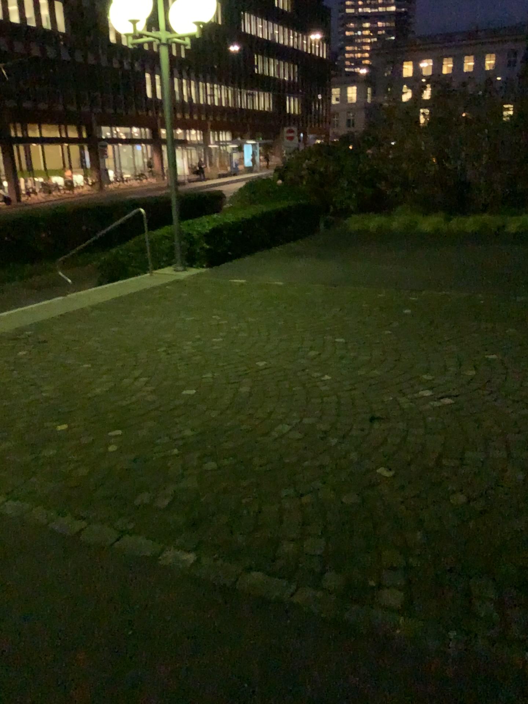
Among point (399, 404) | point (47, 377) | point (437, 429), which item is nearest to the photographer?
point (437, 429)

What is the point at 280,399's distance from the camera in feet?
13.0

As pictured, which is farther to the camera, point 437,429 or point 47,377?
point 47,377

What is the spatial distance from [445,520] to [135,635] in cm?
137

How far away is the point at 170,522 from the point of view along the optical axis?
2.63 meters

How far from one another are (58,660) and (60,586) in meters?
0.37

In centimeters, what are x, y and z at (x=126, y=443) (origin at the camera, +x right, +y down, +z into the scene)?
(-80, 57, 342)

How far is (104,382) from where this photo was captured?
4.41 meters

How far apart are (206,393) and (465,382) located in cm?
181

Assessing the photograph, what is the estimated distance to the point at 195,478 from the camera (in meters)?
3.00

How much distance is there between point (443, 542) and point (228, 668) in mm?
1047

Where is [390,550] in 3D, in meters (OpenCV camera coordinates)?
(0.52, 0.84, 2.38)

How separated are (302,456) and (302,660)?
1.36m

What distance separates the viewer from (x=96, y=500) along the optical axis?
2834 mm

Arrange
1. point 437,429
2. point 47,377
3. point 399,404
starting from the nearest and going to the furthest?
point 437,429, point 399,404, point 47,377

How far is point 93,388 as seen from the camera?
431 centimetres

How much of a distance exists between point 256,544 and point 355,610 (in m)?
0.53

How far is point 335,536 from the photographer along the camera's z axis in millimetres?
2486

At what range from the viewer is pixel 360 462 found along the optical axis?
3078 mm

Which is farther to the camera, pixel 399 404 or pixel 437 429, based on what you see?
pixel 399 404

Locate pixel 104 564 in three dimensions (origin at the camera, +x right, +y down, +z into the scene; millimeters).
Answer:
(-639, 886, 2367)

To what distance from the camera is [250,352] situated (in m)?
4.95
